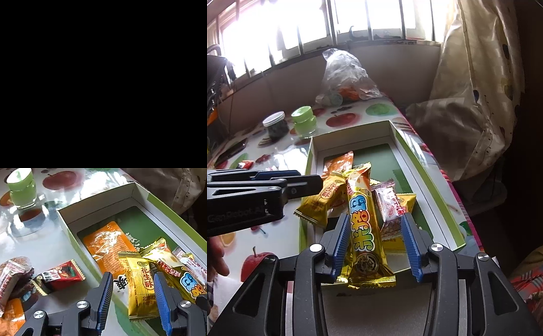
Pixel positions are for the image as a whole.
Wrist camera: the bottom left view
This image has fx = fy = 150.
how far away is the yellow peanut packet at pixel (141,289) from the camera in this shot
About 13.5 cm
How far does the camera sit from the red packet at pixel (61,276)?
About 17.0 cm
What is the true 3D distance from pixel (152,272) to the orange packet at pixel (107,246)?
About 7.3 cm
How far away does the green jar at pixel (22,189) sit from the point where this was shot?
About 21.6 cm
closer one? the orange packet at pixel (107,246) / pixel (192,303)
Pixel (192,303)
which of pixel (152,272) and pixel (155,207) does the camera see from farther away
Pixel (155,207)
